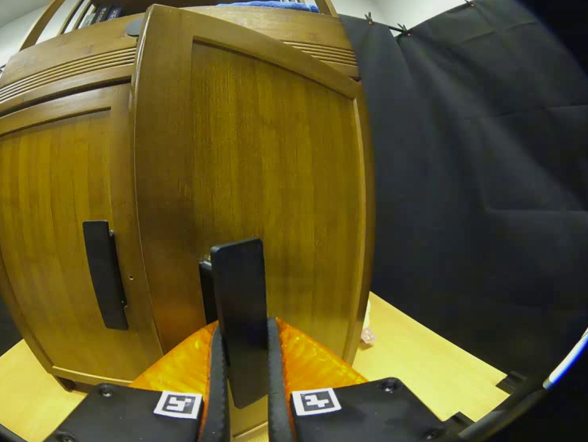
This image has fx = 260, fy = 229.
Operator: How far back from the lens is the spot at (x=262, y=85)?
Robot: 6.7 in.
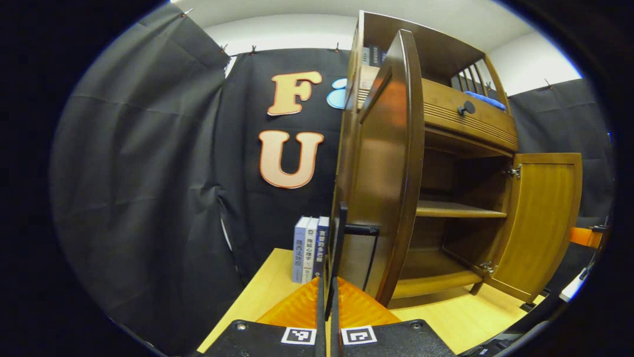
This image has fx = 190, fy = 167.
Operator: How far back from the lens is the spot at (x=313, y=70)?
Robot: 38.0 in.
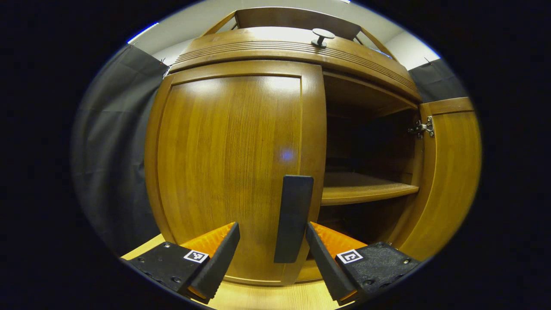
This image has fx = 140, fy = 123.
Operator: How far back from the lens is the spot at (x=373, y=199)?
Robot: 7.1 in.
